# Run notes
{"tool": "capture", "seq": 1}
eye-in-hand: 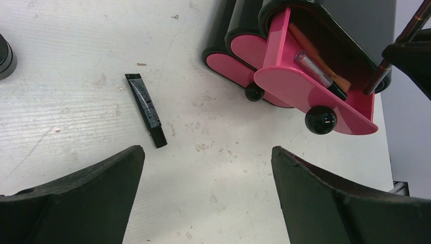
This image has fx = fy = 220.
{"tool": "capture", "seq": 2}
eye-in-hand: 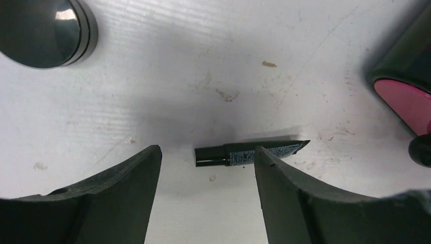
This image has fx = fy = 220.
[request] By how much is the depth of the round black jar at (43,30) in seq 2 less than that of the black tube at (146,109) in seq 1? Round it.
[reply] 16 centimetres
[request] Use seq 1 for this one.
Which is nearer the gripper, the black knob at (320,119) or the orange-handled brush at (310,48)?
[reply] The black knob
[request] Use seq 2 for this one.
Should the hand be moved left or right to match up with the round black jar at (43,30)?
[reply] Left
